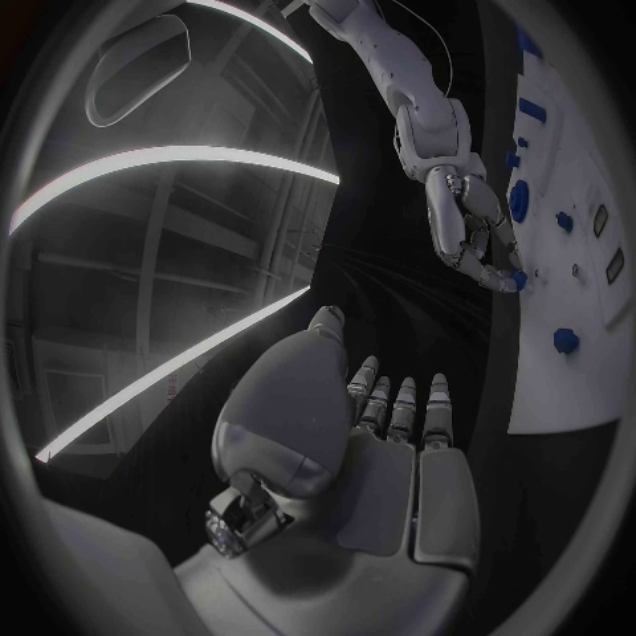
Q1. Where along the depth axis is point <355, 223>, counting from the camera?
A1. The camera is 134 cm from point <355, 223>.

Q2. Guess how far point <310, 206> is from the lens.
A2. About 335 cm from the camera.

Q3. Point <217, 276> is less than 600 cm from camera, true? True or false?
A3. True

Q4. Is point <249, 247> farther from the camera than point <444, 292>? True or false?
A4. True

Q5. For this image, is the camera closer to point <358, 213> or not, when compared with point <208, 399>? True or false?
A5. False

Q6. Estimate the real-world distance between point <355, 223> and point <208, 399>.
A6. ~136 cm

